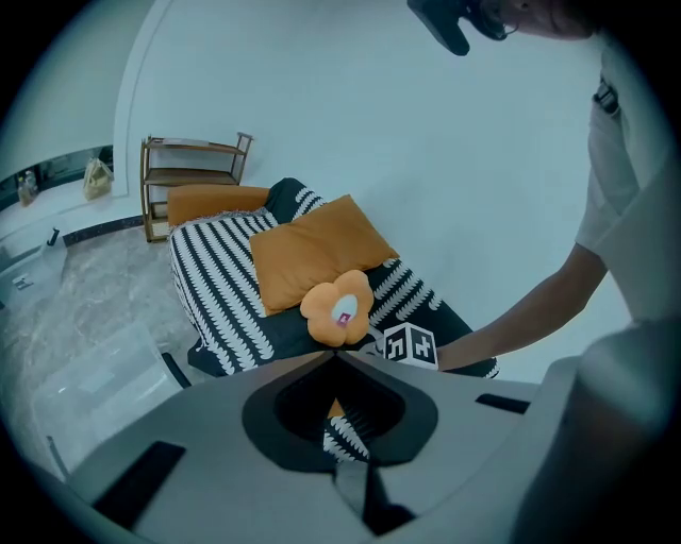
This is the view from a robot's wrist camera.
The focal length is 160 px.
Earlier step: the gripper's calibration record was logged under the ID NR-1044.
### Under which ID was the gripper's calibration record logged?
NR-1044

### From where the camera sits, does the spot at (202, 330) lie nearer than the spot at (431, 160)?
yep

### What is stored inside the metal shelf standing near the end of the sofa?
The shelf looks wooden rather than metal, and its shelves appear mostly empty.

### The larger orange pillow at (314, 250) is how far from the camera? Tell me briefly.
565 mm, roughly.

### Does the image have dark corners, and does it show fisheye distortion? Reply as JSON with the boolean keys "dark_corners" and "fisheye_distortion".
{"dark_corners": true, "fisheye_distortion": true}

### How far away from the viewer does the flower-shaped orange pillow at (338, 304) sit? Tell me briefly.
526 mm.

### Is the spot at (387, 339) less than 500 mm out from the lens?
yep

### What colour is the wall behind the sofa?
Pale bluish white

